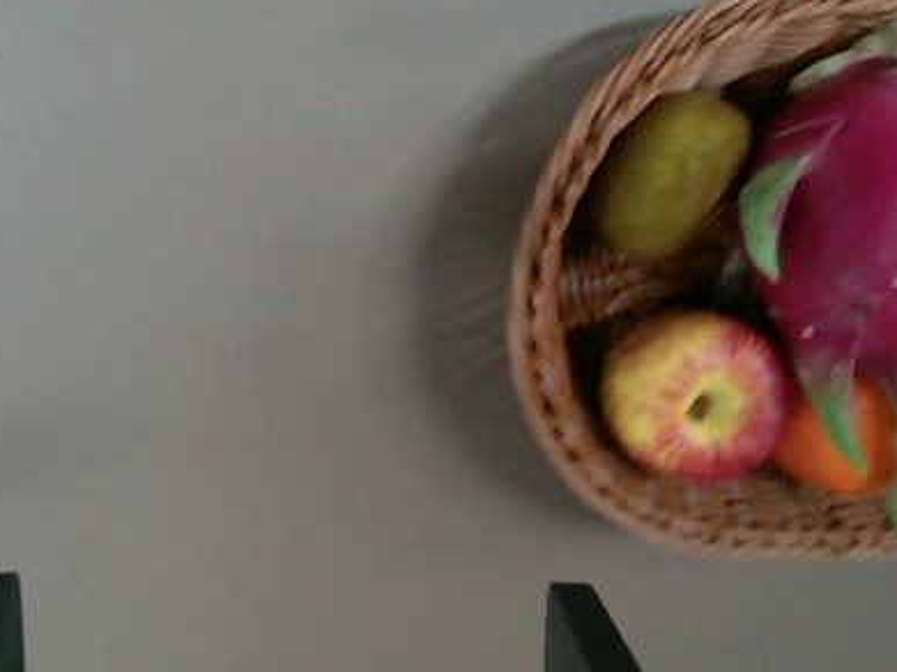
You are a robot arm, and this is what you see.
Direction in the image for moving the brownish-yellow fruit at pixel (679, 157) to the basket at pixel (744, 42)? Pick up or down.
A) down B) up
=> B
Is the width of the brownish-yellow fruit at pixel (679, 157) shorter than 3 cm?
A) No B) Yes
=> A
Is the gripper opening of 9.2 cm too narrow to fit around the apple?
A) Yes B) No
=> B
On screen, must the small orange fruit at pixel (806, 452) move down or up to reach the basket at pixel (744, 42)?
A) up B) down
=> A
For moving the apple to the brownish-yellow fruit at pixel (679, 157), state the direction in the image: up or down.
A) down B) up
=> B
